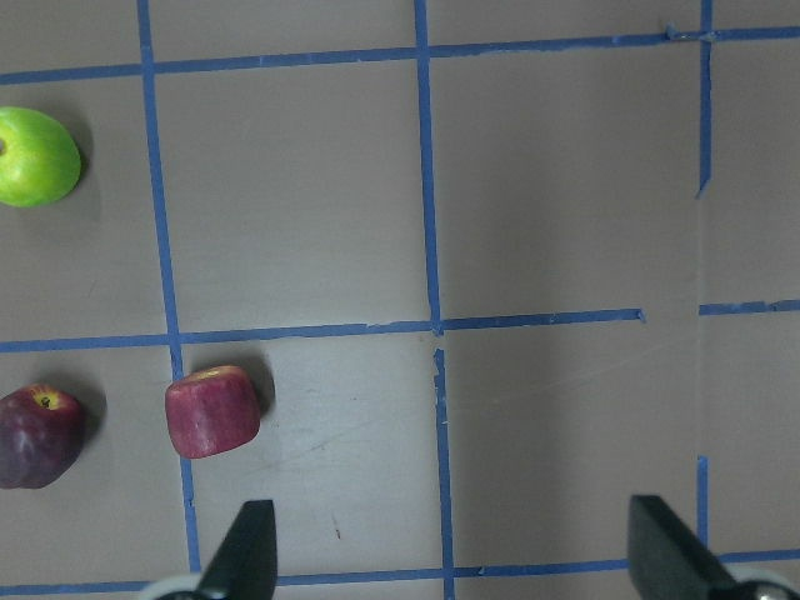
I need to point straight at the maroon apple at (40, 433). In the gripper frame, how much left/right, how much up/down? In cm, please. left by 31.5 cm, down by 8.6 cm
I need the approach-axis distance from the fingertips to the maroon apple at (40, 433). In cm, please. 30.8 cm
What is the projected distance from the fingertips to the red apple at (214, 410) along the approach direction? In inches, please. 11.9 in
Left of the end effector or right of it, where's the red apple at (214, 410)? left
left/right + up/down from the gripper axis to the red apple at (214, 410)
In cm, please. left by 16.8 cm, down by 6.5 cm
